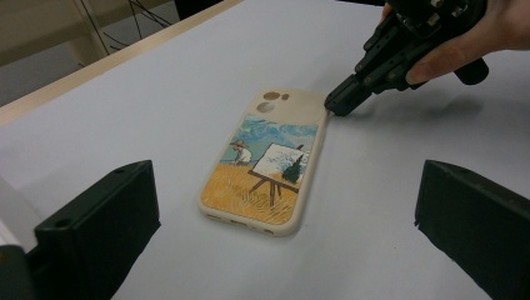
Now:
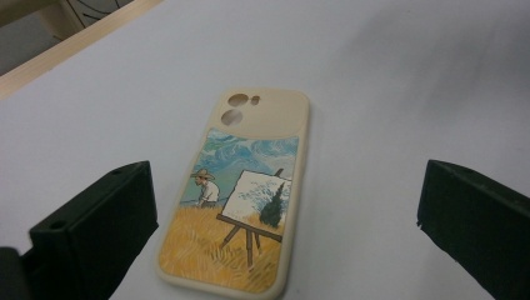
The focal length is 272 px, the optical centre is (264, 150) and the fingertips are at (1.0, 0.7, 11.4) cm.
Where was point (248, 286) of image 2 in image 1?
[268, 219]
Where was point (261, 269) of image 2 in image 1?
[280, 209]
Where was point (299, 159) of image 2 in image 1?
[317, 140]
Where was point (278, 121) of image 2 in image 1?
[302, 113]
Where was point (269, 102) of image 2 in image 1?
[296, 99]
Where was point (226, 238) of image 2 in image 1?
[255, 186]
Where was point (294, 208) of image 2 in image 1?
[310, 171]
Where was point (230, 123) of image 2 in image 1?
[264, 111]
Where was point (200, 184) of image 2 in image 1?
[237, 150]
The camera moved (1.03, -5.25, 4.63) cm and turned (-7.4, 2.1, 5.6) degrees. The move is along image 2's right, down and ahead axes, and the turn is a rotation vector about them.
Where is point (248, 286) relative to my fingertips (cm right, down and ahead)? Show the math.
Same point in image 1: (268, 219)
Lens distortion: small
With the camera's turn undone = (268, 219) rotated by (7.4, -2.1, -5.6) degrees = (263, 182)
Disparity in y = 182 - 286 = -104 px
Pixels from centre = 182 - 150 = 32 px
Depth = (focal length * move down - pixels from centre * move ahead) / disparity = (272 * (-5.25) - 32 * 4.63) / (-104) = (-1428 - 148.16) / (-104) = -1576.16 / (-104) = 15.2 cm
Right of the camera = (x - centre x) * depth / focal length = (248 - 264) * 15.2 / 272 = -0.9 cm
Down from the camera = (y - centre y) * depth / focal length = (286 - 150) * 15.2 / 272 = 7.6 cm
From the fingertips = (right, down, depth) - fingertips = (-0.9, 7.6, 15.2) - (1.0, 0.7, 11.4) = (-1.9, 6.9, 3.8) cm
Between the fingers? no
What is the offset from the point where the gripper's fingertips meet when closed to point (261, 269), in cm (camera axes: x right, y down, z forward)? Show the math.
Same point in image 1: (280, 209)
Lens distortion: small
With the camera's turn undone = (280, 209) rotated by (7.4, -2.1, -5.6) degrees = (274, 172)
Disparity in y = 172 - 269 = -97 px
Pixels from centre = 172 - 150 = 22 px
Depth = (focal length * move down - pixels from centre * move ahead) / disparity = (272 * (-5.25) - 22 * 4.63) / (-97) = (-1428 - 101.86) / (-97) = -1529.86 / (-97) = 15.8 cm
Right of the camera = (x - centre x) * depth / focal length = (261 - 264) * 15.8 / 272 = -0.2 cm
Down from the camera = (y - centre y) * depth / focal length = (269 - 150) * 15.8 / 272 = 6.9 cm
From the fingertips = (right, down, depth) - fingertips = (-0.2, 6.9, 15.8) - (1.0, 0.7, 11.4) = (-1.2, 6.2, 4.4) cm
Between the fingers? no
